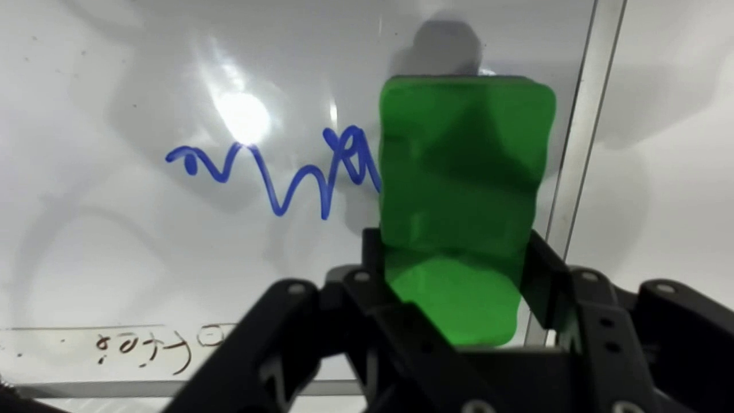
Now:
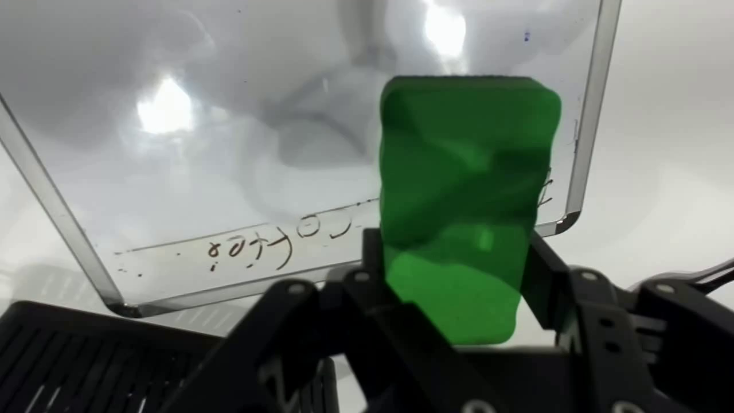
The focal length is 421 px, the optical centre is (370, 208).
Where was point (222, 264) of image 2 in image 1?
[112, 359]
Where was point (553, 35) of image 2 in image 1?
hidden
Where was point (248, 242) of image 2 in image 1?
[141, 341]
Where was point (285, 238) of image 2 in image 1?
[184, 344]
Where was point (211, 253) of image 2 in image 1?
[99, 346]
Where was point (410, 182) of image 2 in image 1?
moved
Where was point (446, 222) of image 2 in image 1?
moved
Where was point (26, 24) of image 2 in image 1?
out of view
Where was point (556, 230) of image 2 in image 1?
hidden
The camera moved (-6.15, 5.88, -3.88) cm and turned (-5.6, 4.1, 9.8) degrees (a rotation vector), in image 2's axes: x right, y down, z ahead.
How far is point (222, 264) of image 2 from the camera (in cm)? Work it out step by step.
In image 1: (112, 359)
Lens distortion: small
Without the rotation = (112, 359) rotated by (5.6, -4.1, -9.8) degrees = (106, 364)
Disparity in x = 106 - 222 = -116 px
Pixels from centre = 106 - 370 = -264 px
Depth = (focal length * move right - pixels from centre * move ahead) / disparity = (421 * (-6.15) - (-264) * (-3.88)) / (-116) = (-2589.15 - 1024.32) / (-116) = -3613.47 / (-116) = 31.2 cm
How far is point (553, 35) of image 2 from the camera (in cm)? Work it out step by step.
In image 1: hidden, so can't triangulate
Estimated depth: about 25.6 cm
